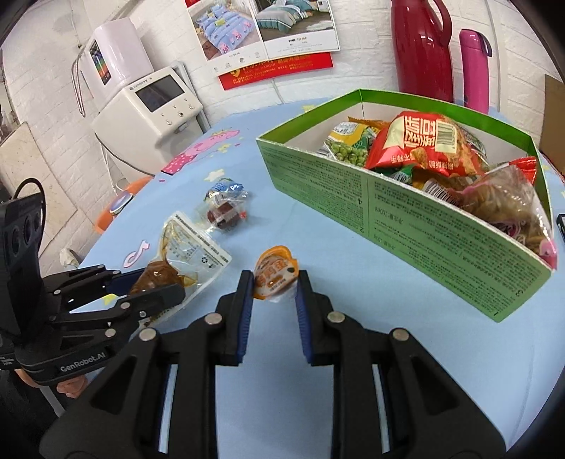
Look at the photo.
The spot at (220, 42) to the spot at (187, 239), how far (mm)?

~622mm.

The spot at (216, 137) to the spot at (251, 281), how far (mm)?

~508mm.

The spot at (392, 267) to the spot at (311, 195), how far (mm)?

~100mm.

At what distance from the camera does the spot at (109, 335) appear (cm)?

~8.2cm.

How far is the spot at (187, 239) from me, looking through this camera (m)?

~0.161m.

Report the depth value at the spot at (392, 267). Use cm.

~14.7cm.

